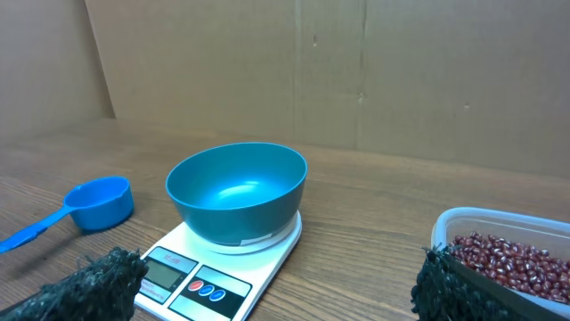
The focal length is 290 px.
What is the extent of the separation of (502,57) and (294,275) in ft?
1.564

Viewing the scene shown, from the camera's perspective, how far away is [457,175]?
0.515 m

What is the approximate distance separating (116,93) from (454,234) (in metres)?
0.990

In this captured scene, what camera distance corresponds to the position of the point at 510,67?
46.7cm

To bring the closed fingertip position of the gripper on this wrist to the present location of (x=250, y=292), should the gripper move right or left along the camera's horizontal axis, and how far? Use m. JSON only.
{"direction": "left", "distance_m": 0.031}

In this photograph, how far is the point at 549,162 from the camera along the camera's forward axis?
19.40 inches

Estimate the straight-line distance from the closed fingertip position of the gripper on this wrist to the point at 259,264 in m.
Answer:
0.236

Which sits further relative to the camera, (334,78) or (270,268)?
(334,78)

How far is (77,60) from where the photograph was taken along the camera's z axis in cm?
87.4

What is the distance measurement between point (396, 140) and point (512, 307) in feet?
1.866

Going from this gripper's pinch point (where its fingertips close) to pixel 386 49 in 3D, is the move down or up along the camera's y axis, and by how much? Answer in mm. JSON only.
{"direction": "up", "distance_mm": 239}

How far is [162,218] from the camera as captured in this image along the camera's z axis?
0.443 m

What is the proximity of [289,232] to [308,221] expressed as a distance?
6.9 cm

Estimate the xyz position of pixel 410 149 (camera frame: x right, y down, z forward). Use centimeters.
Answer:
(26.0, -2.0, 58.9)

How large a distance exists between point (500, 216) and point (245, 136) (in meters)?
0.566

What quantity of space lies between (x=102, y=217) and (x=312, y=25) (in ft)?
1.641

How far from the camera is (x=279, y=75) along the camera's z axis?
65.2cm

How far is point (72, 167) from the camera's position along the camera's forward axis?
0.633m

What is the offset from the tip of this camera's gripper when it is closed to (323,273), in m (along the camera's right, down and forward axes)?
(0.047, 0.095, 0.233)

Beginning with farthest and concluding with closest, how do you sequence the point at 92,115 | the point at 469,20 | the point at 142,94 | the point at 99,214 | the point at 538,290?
the point at 92,115
the point at 142,94
the point at 469,20
the point at 99,214
the point at 538,290

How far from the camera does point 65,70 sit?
2.789ft

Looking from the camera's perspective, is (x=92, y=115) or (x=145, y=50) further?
(x=92, y=115)

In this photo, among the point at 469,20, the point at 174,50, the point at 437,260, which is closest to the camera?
the point at 437,260

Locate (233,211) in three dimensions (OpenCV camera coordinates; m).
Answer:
(-0.047, 0.050, 0.278)

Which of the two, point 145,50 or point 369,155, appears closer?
point 369,155

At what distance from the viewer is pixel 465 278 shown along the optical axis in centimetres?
7.4

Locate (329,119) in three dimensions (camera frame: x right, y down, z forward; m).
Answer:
(0.105, -0.087, 0.641)
